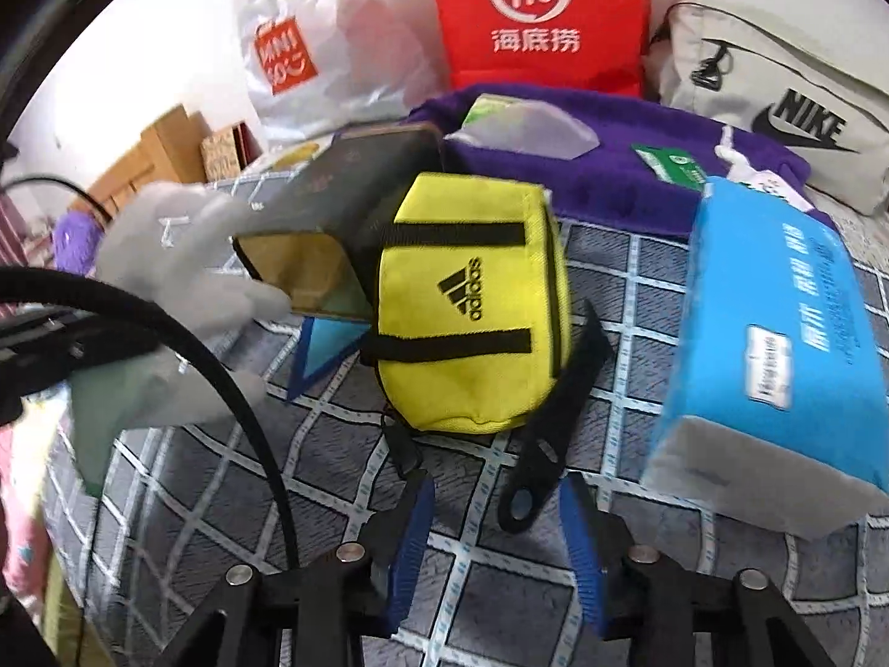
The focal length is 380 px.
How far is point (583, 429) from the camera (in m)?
0.146
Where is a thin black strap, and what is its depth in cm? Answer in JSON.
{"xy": [504, 341], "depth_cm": 14.1}
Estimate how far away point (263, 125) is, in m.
0.370
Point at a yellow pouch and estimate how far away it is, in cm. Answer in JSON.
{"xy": [470, 341], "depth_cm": 14.3}
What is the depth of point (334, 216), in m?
0.142
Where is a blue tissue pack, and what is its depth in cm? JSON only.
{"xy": [771, 433], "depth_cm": 8.1}
